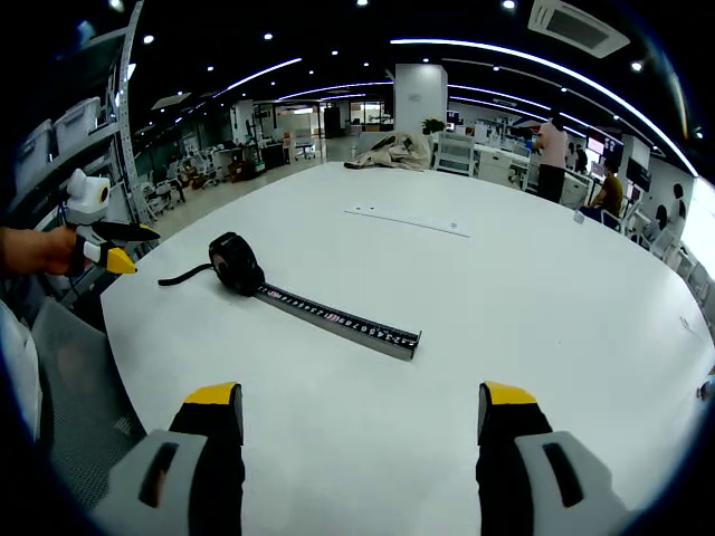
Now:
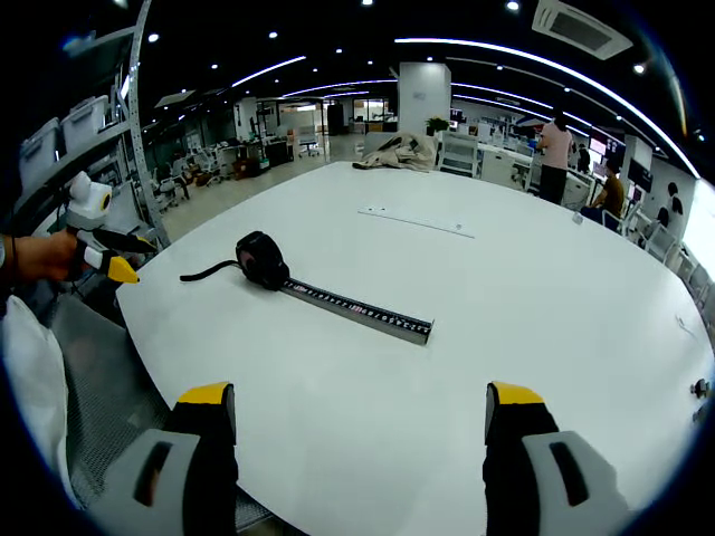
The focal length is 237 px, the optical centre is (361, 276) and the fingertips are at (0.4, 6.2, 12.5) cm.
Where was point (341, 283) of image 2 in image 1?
[320, 288]
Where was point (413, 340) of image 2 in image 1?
[398, 354]
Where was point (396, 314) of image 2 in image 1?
[377, 324]
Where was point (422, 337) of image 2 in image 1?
[408, 352]
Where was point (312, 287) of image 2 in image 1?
[286, 293]
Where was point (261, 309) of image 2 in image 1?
[237, 317]
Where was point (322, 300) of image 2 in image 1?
[297, 308]
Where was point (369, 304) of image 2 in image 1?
[346, 312]
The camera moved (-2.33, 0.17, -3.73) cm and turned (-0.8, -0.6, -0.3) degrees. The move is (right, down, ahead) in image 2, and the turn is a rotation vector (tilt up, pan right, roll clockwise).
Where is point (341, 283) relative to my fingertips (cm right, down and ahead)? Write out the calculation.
Same point in image 1: (320, 288)
Lens distortion: small
Without the rotation = (320, 288) rotated by (0.8, 0.6, 0.3) degrees = (323, 284)
Shift in x = 323 - 341 = -18 px
Pixels from centre = 323 - 361 = -38 px
Depth = (focal length · move right - pixels from centre · move ahead) / shift = (237 · (-2.33) - (-38) · (-3.73)) / (-18) = (-552.21 - 141.74) / (-18) = -693.95 / (-18) = 38.6 cm
Right of the camera = (x - centre x) · depth / focal length = (341 - 361) · 38.6 / 237 = -3.3 cm
Down from the camera = (y - centre y) · depth / focal length = (283 - 276) · 38.6 / 237 = 1.1 cm
From the fingertips = (right, down, depth) - fingertips = (-3.3, 1.1, 38.6) - (0.4, 6.2, 12.5) = (-3.7, -5.1, 26.1) cm
If I closed now, would that point be between the fingertips? no
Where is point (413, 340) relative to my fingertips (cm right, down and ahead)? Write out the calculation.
Same point in image 1: (398, 354)
Lens distortion: too large to triangulate
Estimated depth ≈ 28.4 cm
Right of the camera ≈ 6.6 cm
Down from the camera ≈ 8.0 cm
From the fingertips = (right, down, depth) - fingertips = (6.6, 8.0, 28.4) - (0.4, 6.2, 12.5) = (6.2, 1.8, 15.9) cm
If I closed now, would that point be between the fingertips? no
